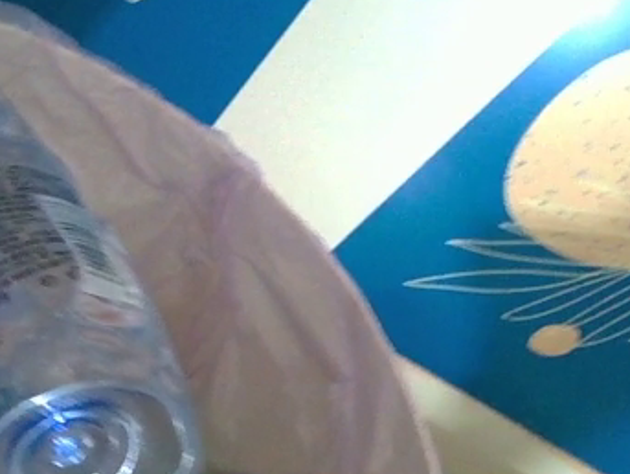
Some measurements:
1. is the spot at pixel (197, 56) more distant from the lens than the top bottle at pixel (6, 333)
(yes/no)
Yes
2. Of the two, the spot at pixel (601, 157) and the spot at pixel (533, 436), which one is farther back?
The spot at pixel (533, 436)
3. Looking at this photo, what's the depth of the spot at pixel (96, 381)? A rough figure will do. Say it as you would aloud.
Ten centimetres
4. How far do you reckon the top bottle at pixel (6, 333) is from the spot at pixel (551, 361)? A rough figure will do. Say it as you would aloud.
Fifty-five centimetres
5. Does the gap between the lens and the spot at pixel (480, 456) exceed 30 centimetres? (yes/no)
Yes
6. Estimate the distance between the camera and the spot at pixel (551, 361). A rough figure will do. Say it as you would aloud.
Fifty-nine centimetres
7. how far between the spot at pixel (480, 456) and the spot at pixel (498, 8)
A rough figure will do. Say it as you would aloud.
Forty-one centimetres
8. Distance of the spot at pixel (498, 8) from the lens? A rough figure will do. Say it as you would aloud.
Forty-two centimetres
